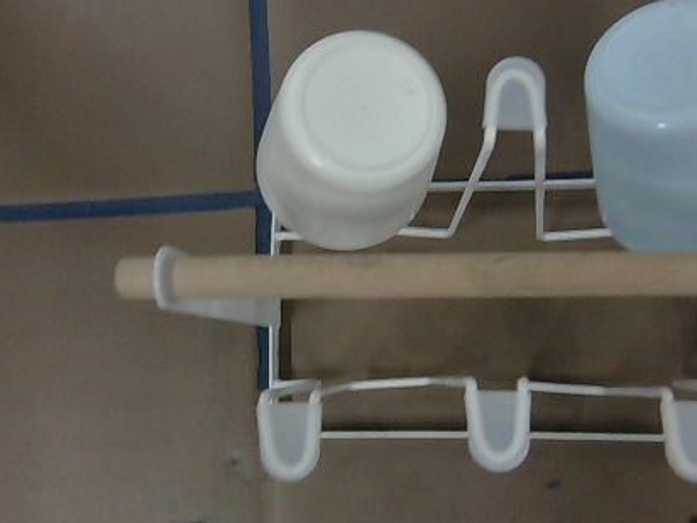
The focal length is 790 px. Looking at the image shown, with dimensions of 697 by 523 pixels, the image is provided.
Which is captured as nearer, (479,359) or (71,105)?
(479,359)

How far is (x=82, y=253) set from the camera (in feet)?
1.44

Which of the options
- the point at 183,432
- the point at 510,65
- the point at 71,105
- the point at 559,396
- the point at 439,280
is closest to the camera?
the point at 439,280

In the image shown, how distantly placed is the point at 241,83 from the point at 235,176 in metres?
0.05

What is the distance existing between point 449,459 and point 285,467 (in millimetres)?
169

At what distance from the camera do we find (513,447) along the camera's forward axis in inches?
9.55

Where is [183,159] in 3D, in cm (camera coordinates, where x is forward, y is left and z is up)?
(43.6, 9.0, 5.6)

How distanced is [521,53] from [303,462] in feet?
0.87

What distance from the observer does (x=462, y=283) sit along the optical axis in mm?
236

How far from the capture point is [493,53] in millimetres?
418

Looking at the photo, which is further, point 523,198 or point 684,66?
point 523,198

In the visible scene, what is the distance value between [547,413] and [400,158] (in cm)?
19.0

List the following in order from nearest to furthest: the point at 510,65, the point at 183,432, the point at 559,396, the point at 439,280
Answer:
1. the point at 439,280
2. the point at 510,65
3. the point at 559,396
4. the point at 183,432

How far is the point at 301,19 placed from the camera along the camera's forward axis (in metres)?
0.44

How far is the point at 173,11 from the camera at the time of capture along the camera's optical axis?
0.45 m

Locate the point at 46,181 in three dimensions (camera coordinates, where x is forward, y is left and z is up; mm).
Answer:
(446, 168, 44)

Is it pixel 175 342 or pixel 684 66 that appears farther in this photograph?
pixel 175 342

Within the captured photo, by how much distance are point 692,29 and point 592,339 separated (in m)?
0.18

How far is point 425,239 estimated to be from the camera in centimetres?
41.1

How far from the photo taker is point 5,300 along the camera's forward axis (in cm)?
44.2

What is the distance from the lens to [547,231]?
1.322ft

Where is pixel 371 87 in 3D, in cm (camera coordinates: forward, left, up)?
(26.9, -0.8, 6.0)

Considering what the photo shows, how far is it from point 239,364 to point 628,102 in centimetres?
24.6
